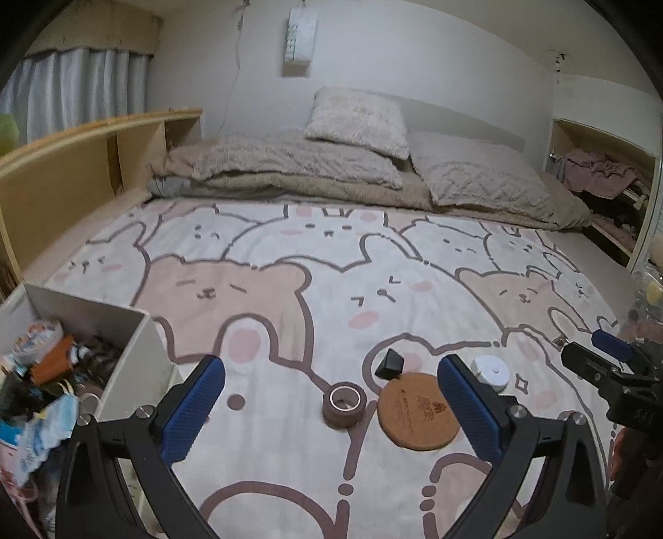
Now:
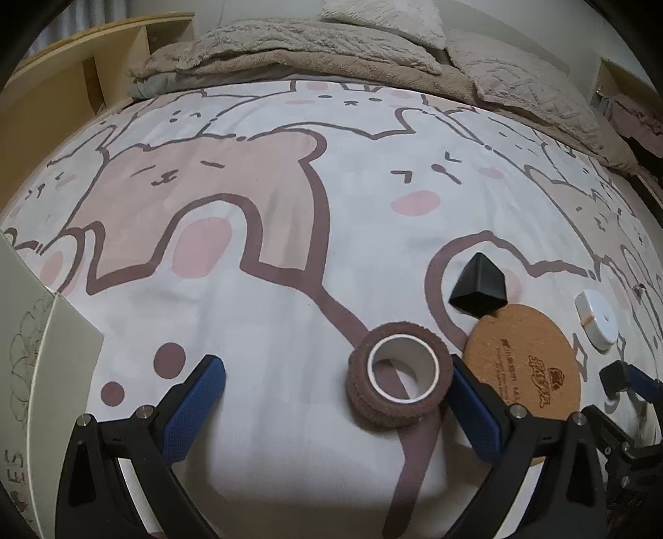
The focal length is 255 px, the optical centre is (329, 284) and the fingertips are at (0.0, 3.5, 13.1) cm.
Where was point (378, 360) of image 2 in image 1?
[337, 399]
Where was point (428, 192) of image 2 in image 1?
[372, 311]
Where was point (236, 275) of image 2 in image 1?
[267, 362]
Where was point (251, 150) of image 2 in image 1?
[263, 279]
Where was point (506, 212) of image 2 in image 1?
[425, 316]
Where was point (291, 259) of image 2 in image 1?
[295, 356]
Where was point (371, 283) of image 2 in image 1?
[334, 366]
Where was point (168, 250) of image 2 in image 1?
[223, 346]
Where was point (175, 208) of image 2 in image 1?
[221, 319]
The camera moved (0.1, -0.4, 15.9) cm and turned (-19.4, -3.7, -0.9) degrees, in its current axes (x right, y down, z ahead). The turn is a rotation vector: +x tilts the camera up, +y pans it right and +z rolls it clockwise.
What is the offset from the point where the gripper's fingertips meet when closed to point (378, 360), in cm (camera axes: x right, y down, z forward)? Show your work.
Same point in image 1: (337, 399)
Lens distortion: too large to triangulate
Depth by eye ≈ 11.7 cm
Right of the camera ≈ 2.4 cm
Down from the camera ≈ 3.7 cm
Offset = (right, down, depth) - fingertips = (2.4, 3.7, 11.7) - (0.0, 3.5, 13.1) = (2.4, 0.2, -1.4) cm
Would closing now pinch that exact spot? maybe
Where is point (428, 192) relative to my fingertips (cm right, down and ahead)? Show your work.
Same point in image 1: (372, 311)
Lens distortion: too large to triangulate
Depth by eye ≈ 19.9 cm
Right of the camera ≈ 8.6 cm
Down from the camera ≈ -8.0 cm
Offset = (right, down, depth) - fingertips = (8.6, -8.0, 19.9) - (0.0, 3.5, 13.1) = (8.6, -11.5, 6.8) cm
Would closing now pinch that exact spot? no
